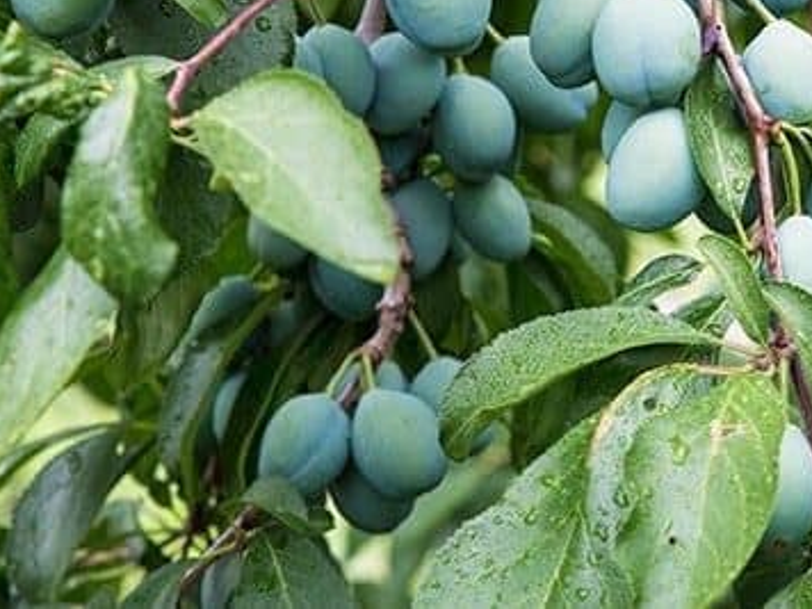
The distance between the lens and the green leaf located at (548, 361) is 76.9 cm.
